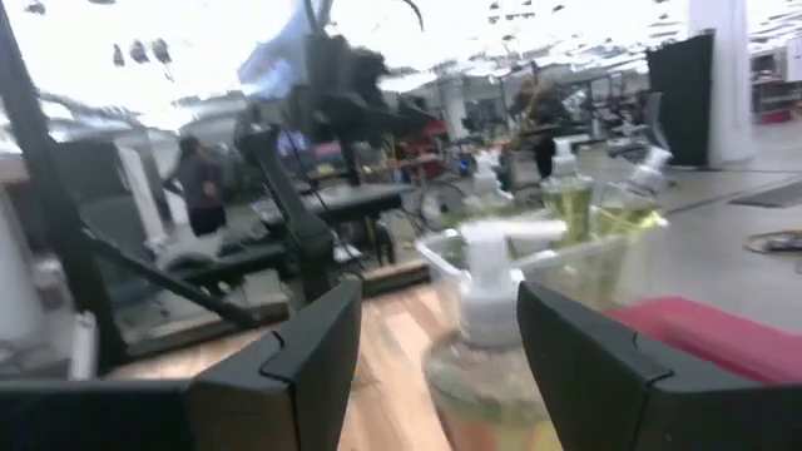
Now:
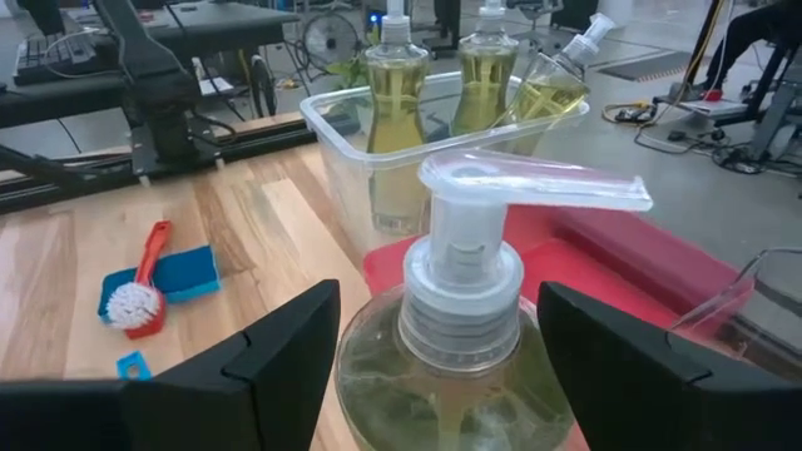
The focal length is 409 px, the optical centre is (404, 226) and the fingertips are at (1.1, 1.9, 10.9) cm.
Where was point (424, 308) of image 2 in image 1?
[469, 307]
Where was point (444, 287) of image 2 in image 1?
[479, 293]
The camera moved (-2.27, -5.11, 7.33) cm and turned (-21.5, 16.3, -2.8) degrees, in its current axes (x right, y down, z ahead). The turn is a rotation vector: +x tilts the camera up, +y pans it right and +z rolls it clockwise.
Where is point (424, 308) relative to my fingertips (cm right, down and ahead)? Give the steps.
In image 1: (469, 307)
Lens distortion: small
Corrected for the turn = (469, 307) rotated by (21.5, -16.3, 2.8) degrees = (350, 151)
Disparity in y = 151 - 308 = -157 px
Pixels from centre = 151 - 226 = -75 px
Depth = (focal length × move down - pixels from centre × move ahead) / disparity = (409 × (-5.11) - (-75) × 7.33) / (-157) = (-2089.99 - (-549.75)) / (-157) = -1540.24 / (-157) = 9.8 cm
Right of the camera = (x - centre x) × depth / focal length = (424 - 404) × 9.8 / 409 = 0.5 cm
Down from the camera = (y - centre y) × depth / focal length = (308 - 226) × 9.8 / 409 = 2.0 cm
Offset = (right, down, depth) - fingertips = (0.5, 2.0, 9.8) - (1.1, 1.9, 10.9) = (-0.6, 0.1, -1.1) cm
Would closing now pinch that exact spot? yes
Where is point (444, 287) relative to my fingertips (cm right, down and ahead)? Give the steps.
In image 1: (479, 293)
Lens distortion: small
Corrected for the turn = (479, 293) rotated by (21.5, -16.3, 2.8) degrees = (361, 137)
Disparity in y = 137 - 287 = -150 px
Pixels from centre = 137 - 226 = -89 px
Depth = (focal length × move down - pixels from centre × move ahead) / disparity = (409 × (-5.11) - (-89) × 7.33) / (-150) = (-2089.99 - (-652.37)) / (-150) = -1437.62 / (-150) = 9.6 cm
Right of the camera = (x - centre x) × depth / focal length = (444 - 404) × 9.6 / 409 = 0.9 cm
Down from the camera = (y - centre y) × depth / focal length = (287 - 226) × 9.6 / 409 = 1.4 cm
Offset = (right, down, depth) - fingertips = (0.9, 1.4, 9.6) - (1.1, 1.9, 10.9) = (-0.2, -0.5, -1.3) cm
Would closing now pinch that exact spot? yes
